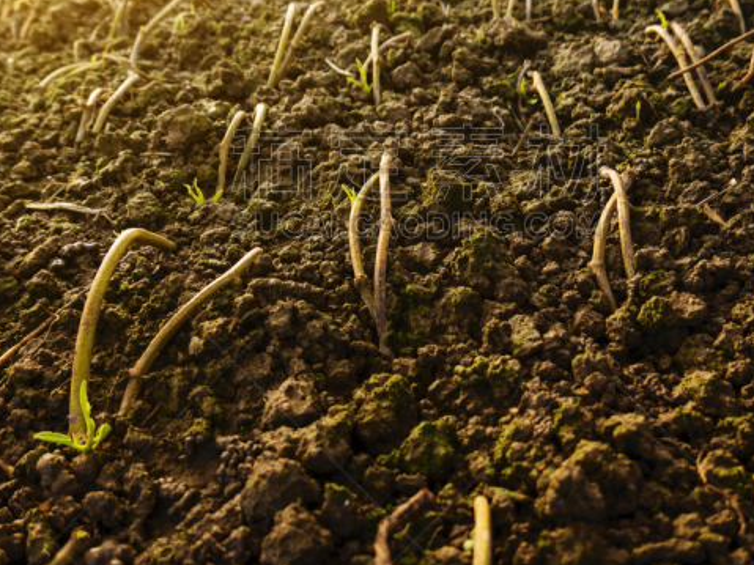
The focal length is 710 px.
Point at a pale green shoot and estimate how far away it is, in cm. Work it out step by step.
Location: (90, 430)
Endpoints: (51, 443), (109, 424)
Apparent span = sqrt((109 - 51)**2 + (443 - 424)**2) = 61 px
Actual span ~ 3.0 cm
Distance from the camera = focal length * actual span / apparent span = 710 * 3.0 / 61 = 34.9 cm
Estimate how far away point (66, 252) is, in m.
0.439
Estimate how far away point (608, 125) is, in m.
0.506
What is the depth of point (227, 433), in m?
0.348
